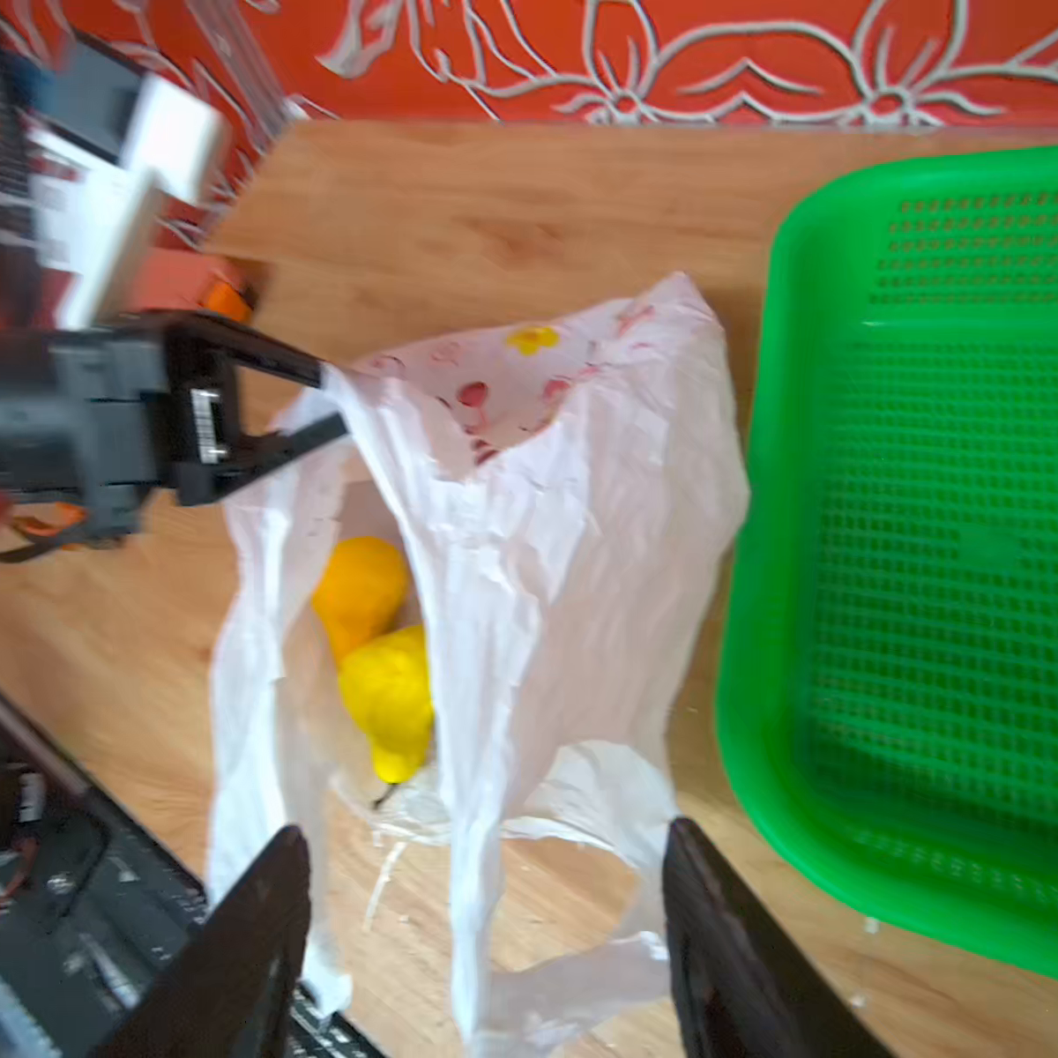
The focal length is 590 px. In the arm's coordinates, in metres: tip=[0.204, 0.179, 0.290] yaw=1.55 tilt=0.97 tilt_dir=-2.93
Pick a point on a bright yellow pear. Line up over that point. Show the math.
Bright yellow pear: pixel (387, 707)
Spot straight below the gripper: (645, 847)
Gap right in the image: about -0.134 m
Gap up in the image: about 0.066 m
Image right, in the arm's axes = (cos(yaw), sin(yaw)) = (cos(1.55), sin(1.55)) = (0.021, 1.000)
Image up, in the arm's axes = (-sin(yaw), cos(yaw)) = (-1.000, 0.021)
Move = gap right * image right + gap up * image up = -0.134 * (0.021, 1.000) + 0.066 * (-1.000, 0.021) = (-0.069, -0.133) m
Goal = tip + move = (0.204, 0.179) + (-0.069, -0.133) = (0.135, 0.046) m
Distance to move = sqrt((-0.069)^2 + (-0.133)^2) = 0.150 m
Lined up before moving (within 0.02 m)? 0.150 >= 0.02, so no
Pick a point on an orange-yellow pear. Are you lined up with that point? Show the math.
Orange-yellow pear: pixel (360, 585)
Spot straight below the gripper: (645, 847)
Gap right in the image: about -0.168 m
Gap up in the image: about 0.144 m
Image right, in the arm's axes = (cos(yaw), sin(yaw)) = (cos(1.55), sin(1.55)) = (0.021, 1.000)
Image up, in the arm's axes = (-sin(yaw), cos(yaw)) = (-1.000, 0.021)
Move = gap right * image right + gap up * image up = -0.168 * (0.021, 1.000) + 0.144 * (-1.000, 0.021) = (-0.148, -0.165) m
Goal = tip + move = (0.204, 0.179) + (-0.148, -0.165) = (0.056, 0.014) m
Distance to move = sqrt((-0.148)^2 + (-0.165)^2) = 0.222 m
Lined up (within 0.02 m)? 0.222 >= 0.02, so no
